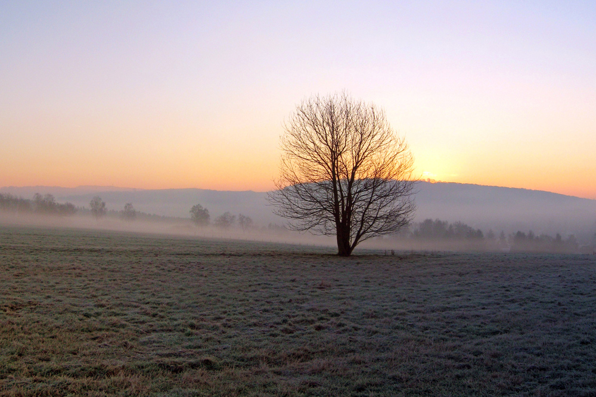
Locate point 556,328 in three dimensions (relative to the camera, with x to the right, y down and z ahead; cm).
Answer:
(635, 319, 926)

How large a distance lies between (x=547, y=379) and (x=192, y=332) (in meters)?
7.30

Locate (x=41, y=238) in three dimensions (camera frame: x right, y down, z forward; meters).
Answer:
(-22.93, 3.59, 33.72)

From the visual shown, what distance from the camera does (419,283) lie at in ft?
54.4

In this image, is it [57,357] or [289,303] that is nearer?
[57,357]

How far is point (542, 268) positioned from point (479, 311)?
1299cm

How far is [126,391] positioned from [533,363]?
710cm

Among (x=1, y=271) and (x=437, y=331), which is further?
(x=1, y=271)

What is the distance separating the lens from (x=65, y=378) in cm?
611

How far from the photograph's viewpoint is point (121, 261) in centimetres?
2138

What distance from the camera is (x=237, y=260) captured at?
78.8ft

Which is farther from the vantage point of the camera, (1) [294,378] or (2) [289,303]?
(2) [289,303]

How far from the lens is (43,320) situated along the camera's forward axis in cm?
948

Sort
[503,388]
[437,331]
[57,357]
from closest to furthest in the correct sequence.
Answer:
[503,388]
[57,357]
[437,331]

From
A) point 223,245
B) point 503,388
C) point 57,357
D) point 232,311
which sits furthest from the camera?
point 223,245

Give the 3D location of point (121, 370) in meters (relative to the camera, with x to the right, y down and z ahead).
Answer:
(-3.07, 2.99, 6.55)

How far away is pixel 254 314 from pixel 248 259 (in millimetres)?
14394

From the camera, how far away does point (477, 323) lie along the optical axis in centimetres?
993

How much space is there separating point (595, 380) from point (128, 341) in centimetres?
885

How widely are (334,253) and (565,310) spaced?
2305 centimetres

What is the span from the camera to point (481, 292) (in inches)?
557

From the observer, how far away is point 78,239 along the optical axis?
3525 centimetres

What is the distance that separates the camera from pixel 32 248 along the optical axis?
2533 cm
